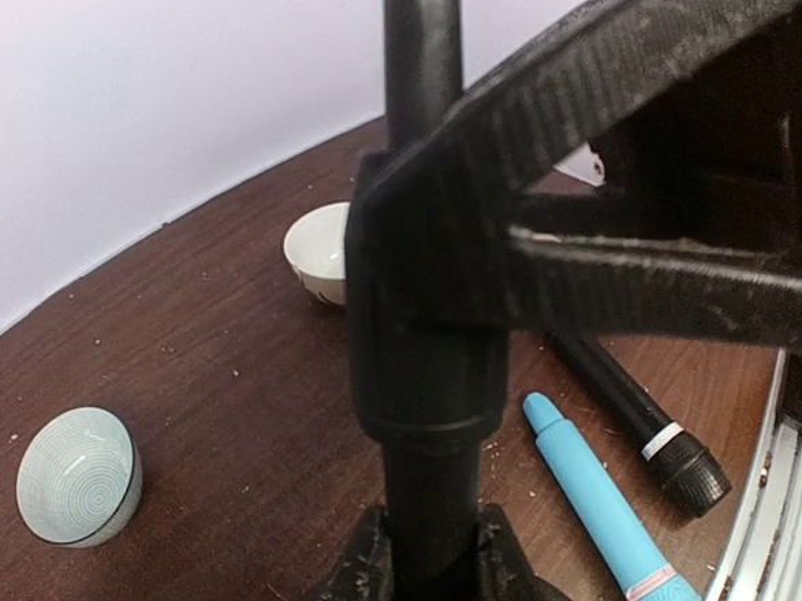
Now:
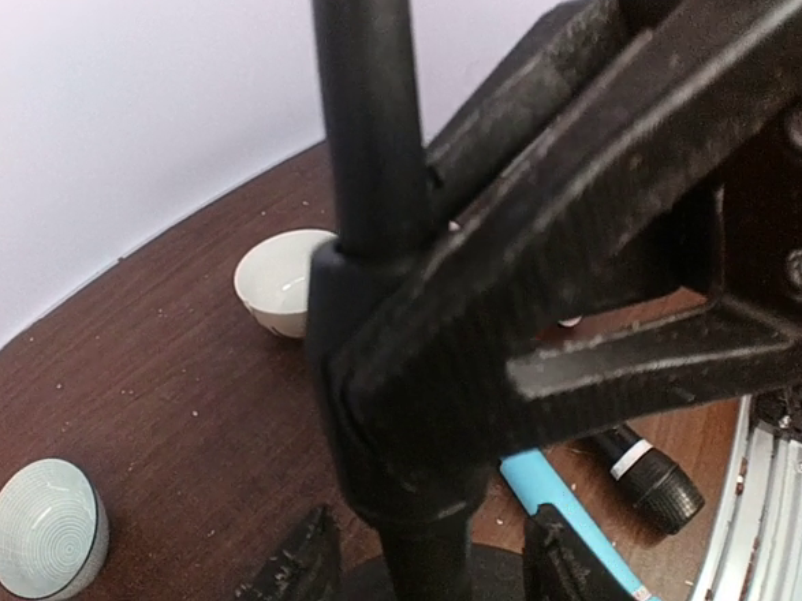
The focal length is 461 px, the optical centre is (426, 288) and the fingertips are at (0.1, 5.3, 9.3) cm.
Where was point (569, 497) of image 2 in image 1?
[600, 473]
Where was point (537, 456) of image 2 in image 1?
[572, 430]
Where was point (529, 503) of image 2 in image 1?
[562, 476]
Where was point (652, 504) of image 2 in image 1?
[681, 486]
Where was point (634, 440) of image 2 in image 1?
[666, 422]
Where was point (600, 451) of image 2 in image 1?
[633, 430]
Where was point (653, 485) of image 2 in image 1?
[683, 467]
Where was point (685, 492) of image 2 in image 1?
[713, 475]
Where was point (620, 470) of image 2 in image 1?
[652, 450]
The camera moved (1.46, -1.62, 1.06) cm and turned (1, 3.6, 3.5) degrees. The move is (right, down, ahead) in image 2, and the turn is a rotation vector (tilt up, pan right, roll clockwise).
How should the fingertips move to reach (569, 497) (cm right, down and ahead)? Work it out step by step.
In image 1: (600, 473)
Lens distortion: too large to triangulate
Depth by eye ≈ 28.3 cm
Right of the camera ≈ 9.7 cm
Down from the camera ≈ 14.4 cm
From the fingertips = (right, down, depth) - fingertips = (9.7, 14.4, 28.3) - (0.1, 5.3, 9.3) = (9.6, 9.1, 19.0) cm
If I closed now, would that point be between the fingertips? no
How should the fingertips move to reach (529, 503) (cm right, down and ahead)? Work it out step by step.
In image 1: (562, 476)
Lens distortion: too large to triangulate
Depth by eye ≈ 28.9 cm
Right of the camera ≈ 7.1 cm
Down from the camera ≈ 14.8 cm
From the fingertips = (right, down, depth) - fingertips = (7.1, 14.8, 28.9) - (0.1, 5.3, 9.3) = (7.0, 9.5, 19.6) cm
If I closed now, would that point be between the fingertips? no
